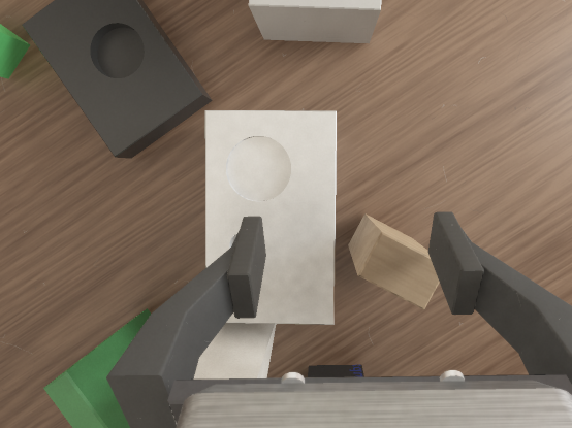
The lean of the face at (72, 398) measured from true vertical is 90 degrees.
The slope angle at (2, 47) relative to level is 90 degrees.
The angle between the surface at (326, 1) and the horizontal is 1 degree.
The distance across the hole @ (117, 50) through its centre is 3.0 cm.
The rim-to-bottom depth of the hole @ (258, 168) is 0.3 cm.
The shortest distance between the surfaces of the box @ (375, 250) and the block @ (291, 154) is 0.9 cm.
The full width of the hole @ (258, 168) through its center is 3.1 cm.
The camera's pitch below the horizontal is 81 degrees.
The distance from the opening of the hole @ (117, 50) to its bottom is 0.7 cm.
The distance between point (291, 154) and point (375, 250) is 6.0 cm.
